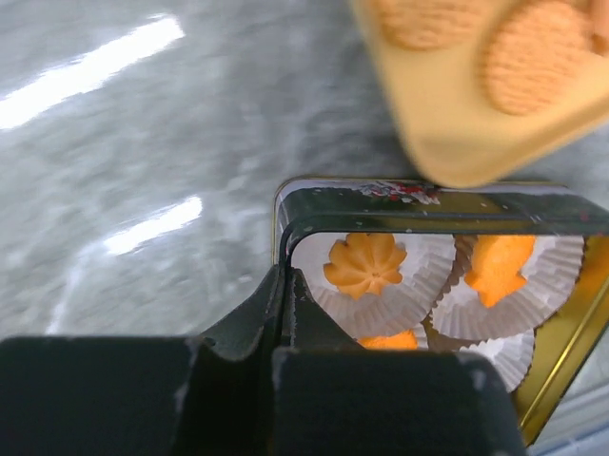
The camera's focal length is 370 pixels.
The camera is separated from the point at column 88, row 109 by 0.153 m.
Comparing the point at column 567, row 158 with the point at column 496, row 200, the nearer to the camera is the point at column 496, row 200.
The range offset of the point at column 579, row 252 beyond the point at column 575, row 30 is 0.030 m.
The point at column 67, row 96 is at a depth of 0.149 m.
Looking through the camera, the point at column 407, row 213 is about 0.154 m away.
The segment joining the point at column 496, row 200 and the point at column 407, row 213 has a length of 0.053 m.
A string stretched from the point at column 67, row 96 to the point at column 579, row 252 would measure 0.248 m.
